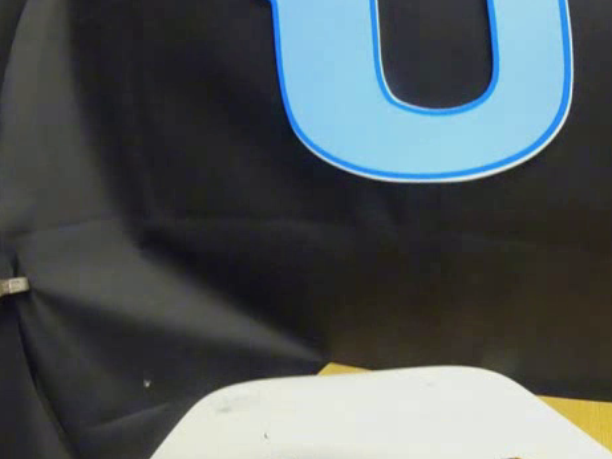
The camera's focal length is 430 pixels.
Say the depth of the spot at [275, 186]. Approximately 50.2 cm.
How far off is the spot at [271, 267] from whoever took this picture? I'd say 56.9 cm.
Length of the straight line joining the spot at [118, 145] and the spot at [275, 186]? About 28.7 cm apart.
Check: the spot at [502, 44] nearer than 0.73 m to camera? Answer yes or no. yes
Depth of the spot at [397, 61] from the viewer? The depth is 37.6 cm.
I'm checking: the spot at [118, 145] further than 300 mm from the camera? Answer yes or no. yes
